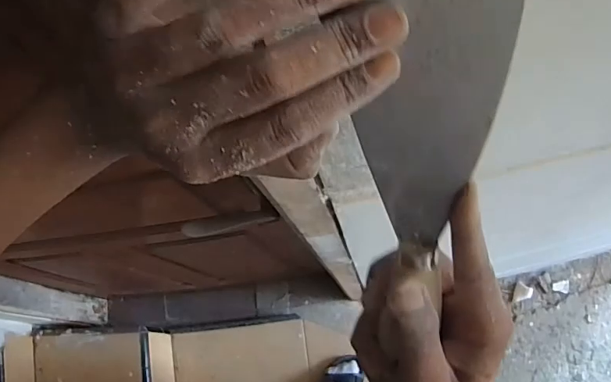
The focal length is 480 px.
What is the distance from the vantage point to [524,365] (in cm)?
143.8

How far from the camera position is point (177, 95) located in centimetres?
14.1

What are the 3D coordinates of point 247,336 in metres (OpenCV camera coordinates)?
(-0.160, 0.428, 1.356)

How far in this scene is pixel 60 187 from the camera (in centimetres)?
20.4

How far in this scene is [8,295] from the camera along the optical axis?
101.4 centimetres

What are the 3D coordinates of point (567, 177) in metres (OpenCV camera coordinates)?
(0.847, -0.024, 1.380)

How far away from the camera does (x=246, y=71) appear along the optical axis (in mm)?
132

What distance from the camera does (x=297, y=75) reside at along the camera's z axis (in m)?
0.14

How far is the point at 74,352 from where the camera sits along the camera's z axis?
47.79 inches

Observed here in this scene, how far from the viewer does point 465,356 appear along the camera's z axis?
19.9 centimetres

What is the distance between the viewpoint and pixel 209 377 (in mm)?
1332
